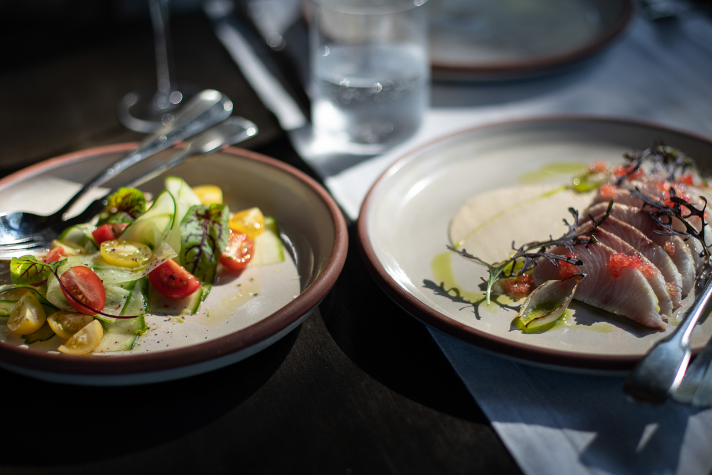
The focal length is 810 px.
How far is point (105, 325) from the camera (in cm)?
41.3
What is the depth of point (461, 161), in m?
0.556
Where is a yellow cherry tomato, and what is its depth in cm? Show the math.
Pixel: (125, 253)
Opposite edges: (101, 250), (151, 255)
Span in pixels = √((151 - 101)² + (255 - 250)²) = 50 px
Real span ≈ 2.8 cm
Distance from the camera = focal length × real span / span in pixels = 810 × 2.8 / 50 = 45.4 cm
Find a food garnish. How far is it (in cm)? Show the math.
Pixel: (537, 252)
Opposite edges: (483, 279), (610, 213)
Span in pixels = √((610 - 483)² + (279 - 213)²) = 143 px
Real span ≈ 7.7 cm
Distance from the camera = focal length × real span / span in pixels = 810 × 7.7 / 143 = 43.6 cm
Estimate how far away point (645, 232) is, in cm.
44.9
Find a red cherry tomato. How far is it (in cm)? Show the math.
Pixel: (173, 280)
Opposite edges: (149, 273), (199, 288)
Span in pixels = √((199 - 149)² + (288 - 273)²) = 52 px
Real span ≈ 2.8 cm
Distance from the camera = focal length × real span / span in pixels = 810 × 2.8 / 52 = 43.6 cm
